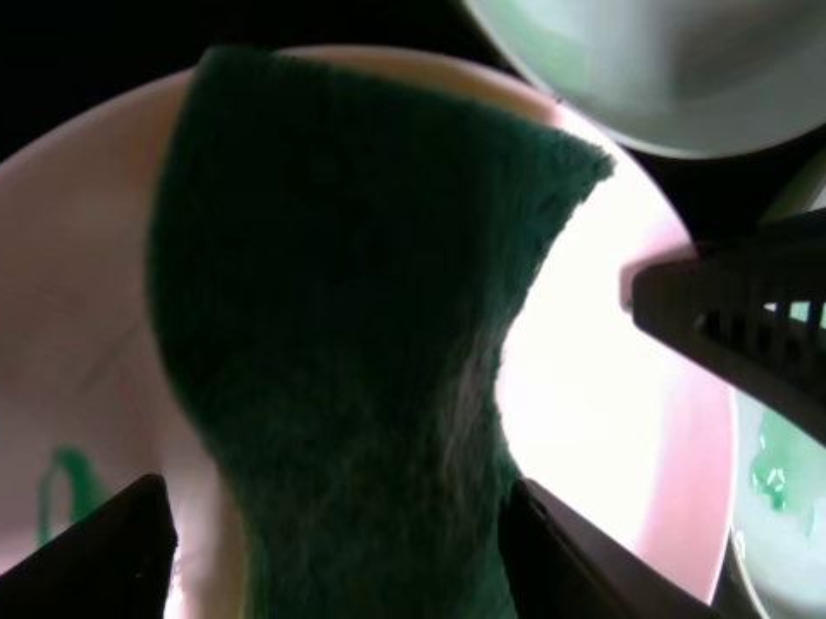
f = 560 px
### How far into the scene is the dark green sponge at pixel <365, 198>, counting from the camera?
The dark green sponge at pixel <365, 198> lies at roughly 8 centimeters from the camera.

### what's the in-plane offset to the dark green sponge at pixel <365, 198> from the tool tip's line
Getting the TCP in line with the dark green sponge at pixel <365, 198> takes 0 centimeters to the right and 5 centimeters up.

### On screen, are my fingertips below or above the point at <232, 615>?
In the frame, the fingertips are above the point at <232, 615>.

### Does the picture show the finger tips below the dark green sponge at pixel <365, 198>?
Yes.

